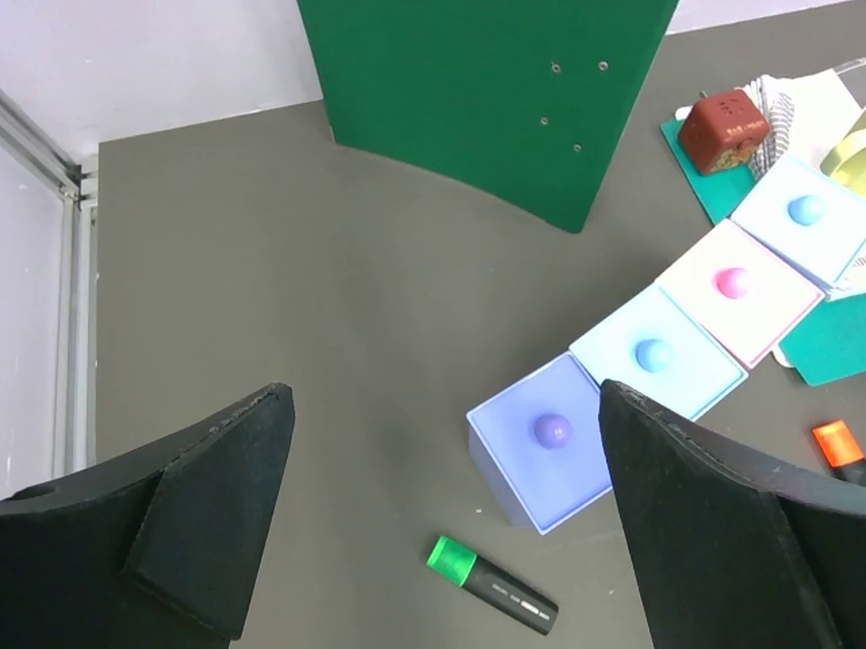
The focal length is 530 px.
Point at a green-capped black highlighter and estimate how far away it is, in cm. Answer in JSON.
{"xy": [452, 560], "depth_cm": 40.6}
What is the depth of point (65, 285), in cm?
55.9
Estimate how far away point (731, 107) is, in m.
0.52
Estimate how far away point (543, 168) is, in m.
0.47
